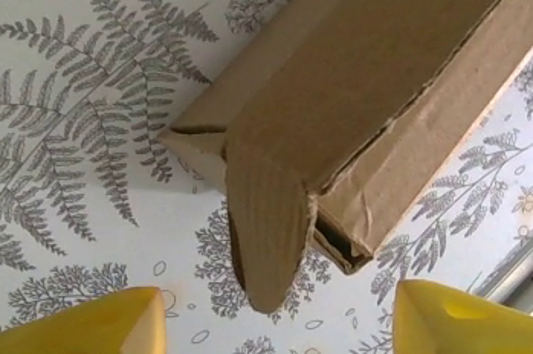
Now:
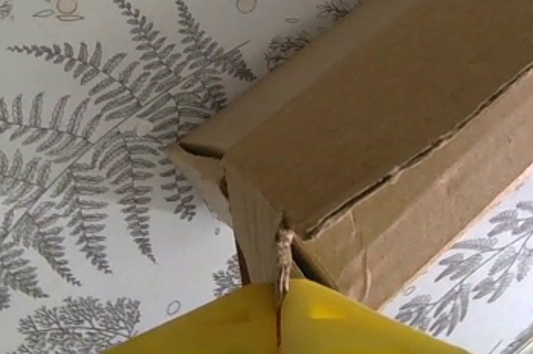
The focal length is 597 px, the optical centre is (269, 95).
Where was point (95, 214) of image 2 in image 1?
[73, 184]
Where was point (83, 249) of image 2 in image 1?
[64, 219]
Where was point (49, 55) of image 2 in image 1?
[12, 32]
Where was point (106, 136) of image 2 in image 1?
[76, 107]
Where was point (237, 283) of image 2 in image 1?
[221, 239]
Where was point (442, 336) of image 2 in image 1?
[423, 273]
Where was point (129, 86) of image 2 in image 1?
[94, 56]
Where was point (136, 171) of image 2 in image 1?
[109, 138]
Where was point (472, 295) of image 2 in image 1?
[449, 231]
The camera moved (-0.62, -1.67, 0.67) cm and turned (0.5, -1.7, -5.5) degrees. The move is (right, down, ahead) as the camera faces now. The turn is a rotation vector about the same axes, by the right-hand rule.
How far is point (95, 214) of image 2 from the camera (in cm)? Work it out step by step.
In image 1: (73, 184)
Lens distortion: small
Corrected for the turn = (73, 184) rotated by (-0.5, 1.7, 5.5) degrees = (84, 170)
Disparity in y = 170 - 214 = -44 px
Pixels from centre = 170 - 95 = 75 px
Depth = (focal length × move down - pixels from centre × move ahead) / disparity = (597 × (-1.67) - 75 × 0.67) / (-44) = (-996.99 - 50.25) / (-44) = -1047.24 / (-44) = 23.8 cm
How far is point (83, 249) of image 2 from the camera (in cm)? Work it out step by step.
In image 1: (64, 219)
Lens distortion: small
Corrected for the turn = (64, 219) rotated by (-0.5, 1.7, 5.5) degrees = (72, 204)
Disparity in y = 204 - 249 = -45 px
Pixels from centre = 204 - 95 = 109 px
Depth = (focal length × move down - pixels from centre × move ahead) / disparity = (597 × (-1.67) - 109 × 0.67) / (-45) = (-996.99 - 73.03) / (-45) = -1070.02 / (-45) = 23.8 cm
